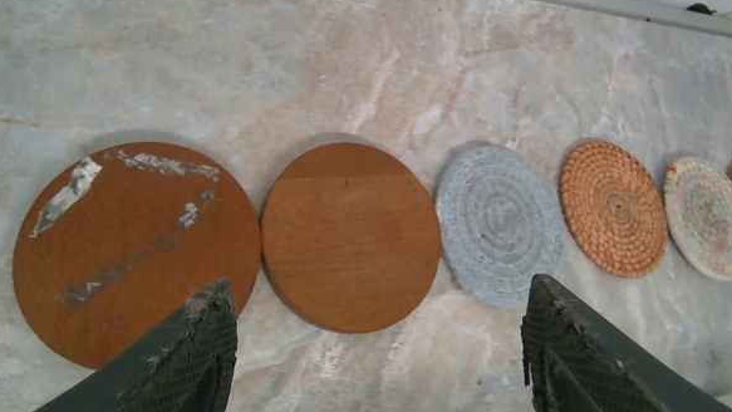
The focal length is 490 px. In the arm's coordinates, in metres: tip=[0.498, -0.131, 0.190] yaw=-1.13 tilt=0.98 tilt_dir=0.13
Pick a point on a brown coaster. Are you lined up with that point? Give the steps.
Brown coaster: pixel (350, 235)
Where the gripper would land, going straight down: (229, 336)
Offset right in the picture ≈ 0.060 m
Offset up in the picture ≈ 0.055 m
Picture right, in the arm's axes = (cos(yaw), sin(yaw)) = (cos(-1.13), sin(-1.13)) = (0.427, -0.904)
Picture up, in the arm's axes = (-sin(yaw), cos(yaw)) = (0.904, 0.427)
Move = offset right × picture right + offset up × picture up = 0.060 × (0.427, -0.904) + 0.055 × (0.904, 0.427) = (0.075, -0.031) m
New position = tip + move = (0.498, -0.131) + (0.075, -0.031) = (0.573, -0.162) m
Length of the move = √(0.075² + (-0.031)²) = 0.081 m
Lined up (within 0.02 m)? 0.081 ≥ 0.02, so no
